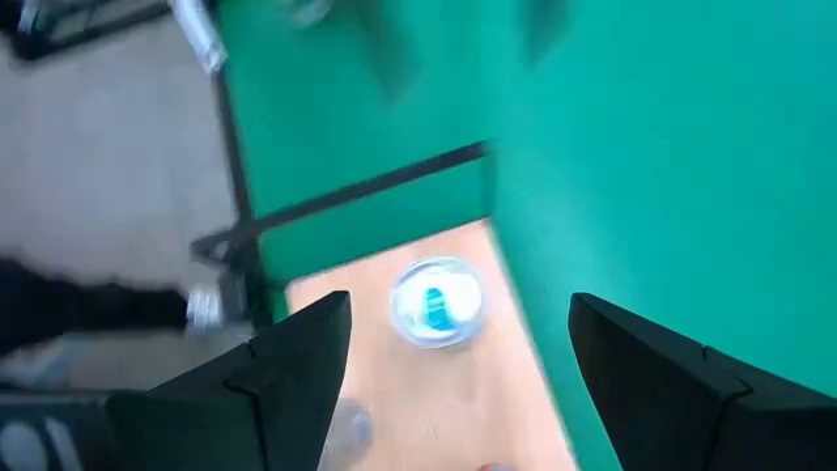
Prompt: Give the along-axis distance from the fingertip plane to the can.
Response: 11.6 centimeters in the pointing direction.

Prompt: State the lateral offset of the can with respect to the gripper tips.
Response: About 0.2 centimeters to the left.

